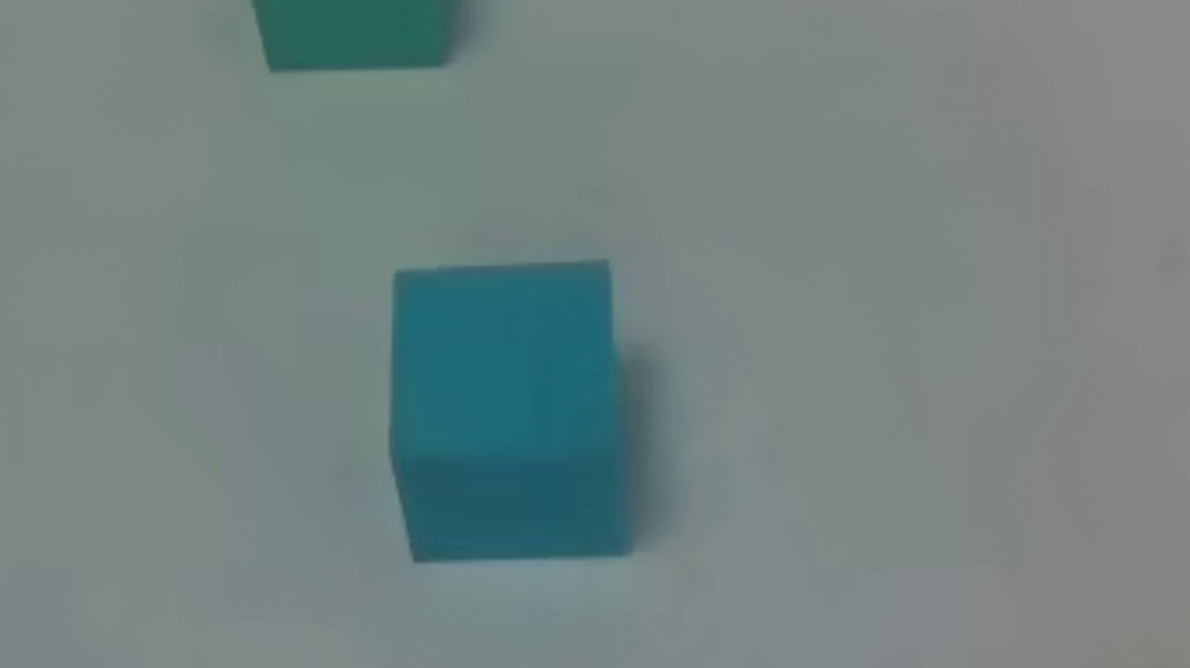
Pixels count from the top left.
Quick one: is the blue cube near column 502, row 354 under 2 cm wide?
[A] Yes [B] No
B
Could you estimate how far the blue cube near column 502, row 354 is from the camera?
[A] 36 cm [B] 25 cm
A
